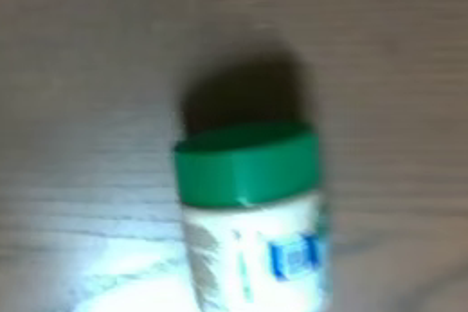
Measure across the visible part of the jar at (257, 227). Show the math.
Real span ~ 6.0 cm
Edge pixels: (184, 236), (323, 220)
Span in pixels = sqrt((323 - 184)**2 + (236 - 220)**2) = 140 px
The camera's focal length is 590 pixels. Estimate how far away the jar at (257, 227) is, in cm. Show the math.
Depth = focal length * real span / span in pixels = 590 * 6.0 / 140 = 25.3 cm
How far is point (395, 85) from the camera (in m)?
0.295
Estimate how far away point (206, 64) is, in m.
0.287
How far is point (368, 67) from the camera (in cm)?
29.2
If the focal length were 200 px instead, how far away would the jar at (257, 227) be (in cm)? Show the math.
Depth = focal length * real span / span in pixels = 200 * 6.0 / 140 = 8.6 cm
